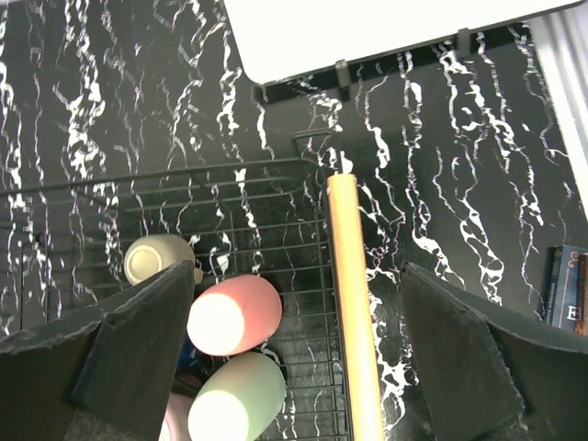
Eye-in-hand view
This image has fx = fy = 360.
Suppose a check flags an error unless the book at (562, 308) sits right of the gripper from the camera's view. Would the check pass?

yes

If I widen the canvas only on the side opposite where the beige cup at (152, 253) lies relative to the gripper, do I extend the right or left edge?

right

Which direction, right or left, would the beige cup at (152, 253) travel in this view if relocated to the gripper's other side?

right

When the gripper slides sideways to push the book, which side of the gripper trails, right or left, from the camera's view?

left

